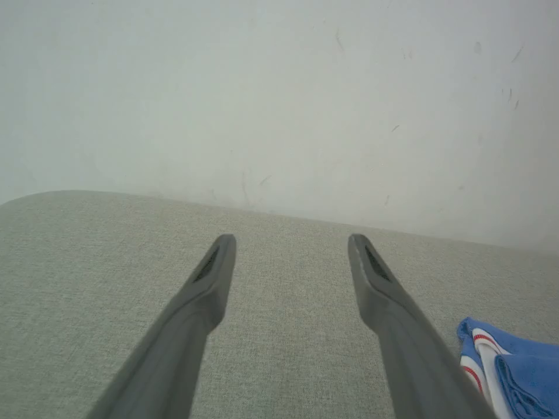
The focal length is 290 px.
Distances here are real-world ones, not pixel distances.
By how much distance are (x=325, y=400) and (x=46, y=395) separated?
0.534 feet

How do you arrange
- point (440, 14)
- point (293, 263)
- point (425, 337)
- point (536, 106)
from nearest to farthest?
point (425, 337), point (293, 263), point (440, 14), point (536, 106)

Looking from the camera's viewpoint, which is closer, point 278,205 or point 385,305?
point 385,305

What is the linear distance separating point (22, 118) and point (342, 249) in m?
0.577

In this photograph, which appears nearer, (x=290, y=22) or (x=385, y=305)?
(x=385, y=305)

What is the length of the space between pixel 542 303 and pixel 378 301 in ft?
1.099

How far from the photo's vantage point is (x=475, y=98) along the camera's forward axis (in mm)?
419

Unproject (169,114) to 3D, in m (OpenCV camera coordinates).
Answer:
(-0.179, -0.156, 0.479)

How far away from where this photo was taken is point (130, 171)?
53.8 centimetres

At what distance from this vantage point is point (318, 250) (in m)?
0.327

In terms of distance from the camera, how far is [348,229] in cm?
39.3

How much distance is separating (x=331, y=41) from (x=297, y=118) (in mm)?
122

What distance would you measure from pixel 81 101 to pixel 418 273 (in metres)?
0.562

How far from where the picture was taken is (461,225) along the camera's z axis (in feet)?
1.752

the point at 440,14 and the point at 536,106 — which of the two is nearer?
the point at 440,14

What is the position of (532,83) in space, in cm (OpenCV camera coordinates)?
(39.3, -19.6, 40.0)

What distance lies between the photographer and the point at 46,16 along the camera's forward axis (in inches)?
16.55

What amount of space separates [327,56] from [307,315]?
0.362 metres

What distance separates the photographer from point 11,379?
0.581 feet

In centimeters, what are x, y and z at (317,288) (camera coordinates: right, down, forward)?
(3.5, 7.3, 26.5)

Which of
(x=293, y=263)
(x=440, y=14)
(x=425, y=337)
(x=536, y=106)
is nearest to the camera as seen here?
(x=425, y=337)

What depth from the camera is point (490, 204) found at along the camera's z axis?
0.507 metres

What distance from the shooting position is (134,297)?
0.784ft
